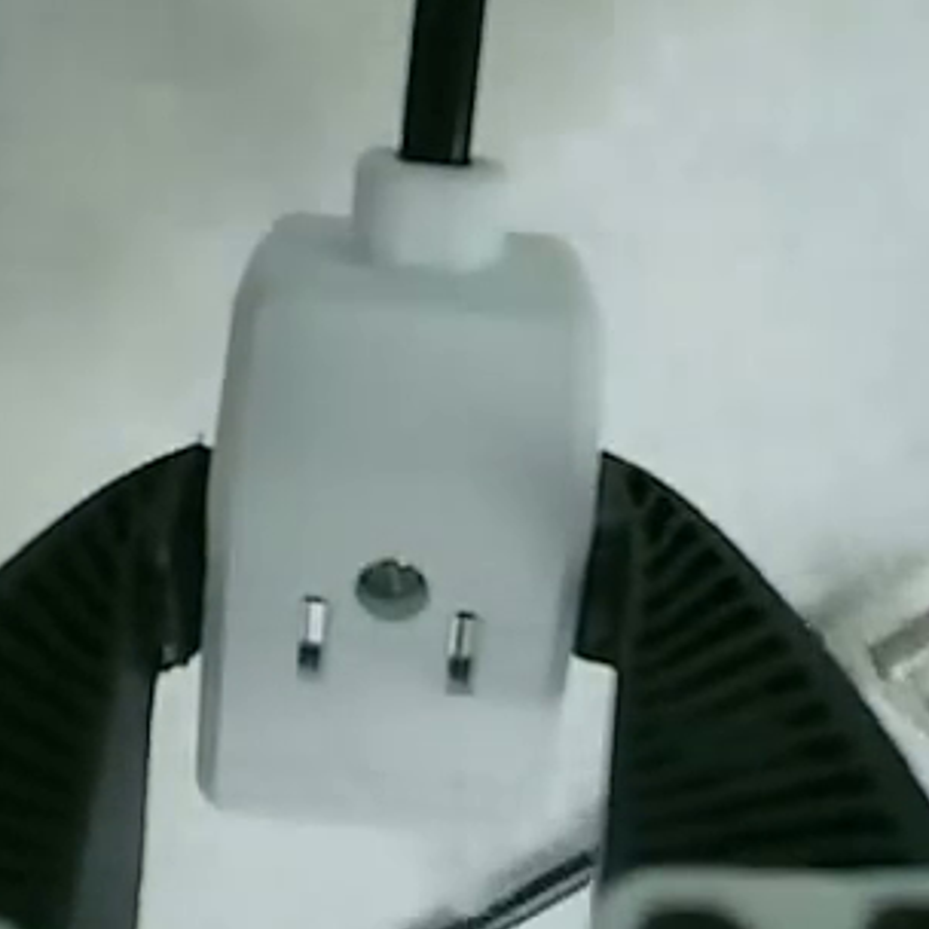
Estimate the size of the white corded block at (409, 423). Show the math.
True span ≈ 5.8 cm
Opposite edges: (370, 820), (435, 169)
Span in pixels = √((435 - 370)² + (820 - 169)²) = 654 px
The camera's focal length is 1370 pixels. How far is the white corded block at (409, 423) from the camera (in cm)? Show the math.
Depth = focal length · true span / span in pixels = 1370 · 5.8 / 654 = 12.1 cm
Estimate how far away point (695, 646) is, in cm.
10.4
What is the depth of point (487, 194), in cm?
11.9
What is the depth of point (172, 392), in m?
0.18
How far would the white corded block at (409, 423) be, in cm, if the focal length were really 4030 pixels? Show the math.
Depth = focal length · true span / span in pixels = 4030 · 5.8 / 654 = 35.7 cm
